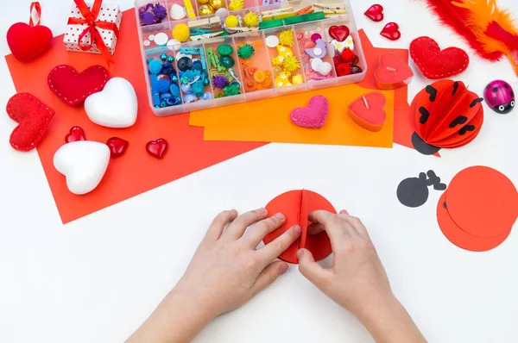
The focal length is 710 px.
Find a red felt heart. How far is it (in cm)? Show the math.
Pixel: (77, 83)
Opposite edges: (48, 86), (109, 78)
Size in pixels = √((109 - 48)² + (86 - 78)²) = 62 px
True size ≈ 6.3 cm
Depth = focal length × true size / size in pixels = 710 × 6.3 / 62 = 72.1 cm
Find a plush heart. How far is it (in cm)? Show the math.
Pixel: (438, 59)
Opposite edges: (409, 49), (467, 67)
Size in pixels = √((467 - 409)² + (67 - 49)²) = 61 px
True size ≈ 6.4 cm
Depth = focal length × true size / size in pixels = 710 × 6.4 / 61 = 74.5 cm
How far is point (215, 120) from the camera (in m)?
0.732
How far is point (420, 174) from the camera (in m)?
0.717
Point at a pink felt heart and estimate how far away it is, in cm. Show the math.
Pixel: (312, 113)
Opposite edges: (293, 123), (328, 103)
Size in pixels = √((328 - 293)² + (123 - 103)²) = 40 px
True size ≈ 4.1 cm
Depth = focal length × true size / size in pixels = 710 × 4.1 / 40 = 72.8 cm
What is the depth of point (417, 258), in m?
0.688
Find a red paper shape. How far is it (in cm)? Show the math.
Pixel: (300, 217)
Opposite edges: (291, 190), (315, 259)
Size in pixels = √((315 - 291)² + (259 - 190)²) = 73 px
True size ≈ 7.2 cm
Depth = focal length × true size / size in pixels = 710 × 7.2 / 73 = 70.0 cm
